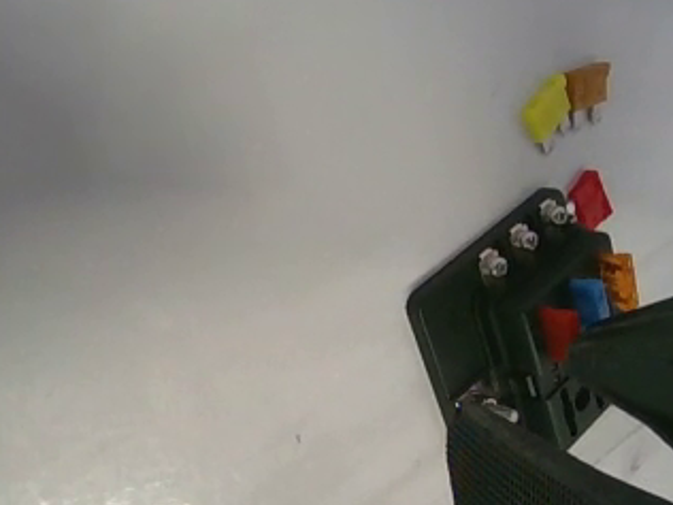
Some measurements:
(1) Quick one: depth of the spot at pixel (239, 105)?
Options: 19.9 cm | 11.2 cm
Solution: 19.9 cm
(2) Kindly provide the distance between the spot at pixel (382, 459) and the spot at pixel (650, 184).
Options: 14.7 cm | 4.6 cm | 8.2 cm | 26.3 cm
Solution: 14.7 cm
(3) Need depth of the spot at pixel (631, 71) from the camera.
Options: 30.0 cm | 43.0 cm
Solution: 30.0 cm
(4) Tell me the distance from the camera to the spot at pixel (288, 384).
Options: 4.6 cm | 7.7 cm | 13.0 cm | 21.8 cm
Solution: 21.8 cm
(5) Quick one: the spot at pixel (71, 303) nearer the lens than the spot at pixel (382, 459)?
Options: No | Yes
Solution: Yes
